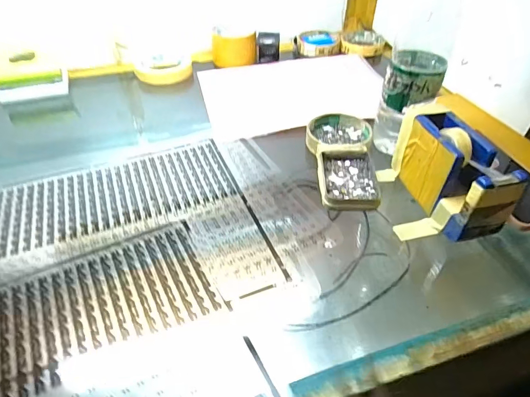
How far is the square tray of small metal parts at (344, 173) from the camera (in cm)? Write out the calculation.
Edges: (348, 144), (348, 210)
Real size: about 7.4 cm
Size in the image = 210 - 144 = 66 px
Focal length: about 370 px
Distance from the camera = focal length * real size / size in the image = 370 * 7.4 / 66 = 41.5 cm
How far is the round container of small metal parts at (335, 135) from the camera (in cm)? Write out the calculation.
Edges: (305, 138), (372, 128)
Real size: about 8.7 cm
Size in the image = sqrt((372 - 305)^2 + (138 - 128)^2) = 68 px
Distance from the camera = focal length * real size / size in the image = 370 * 8.7 / 68 = 47.3 cm
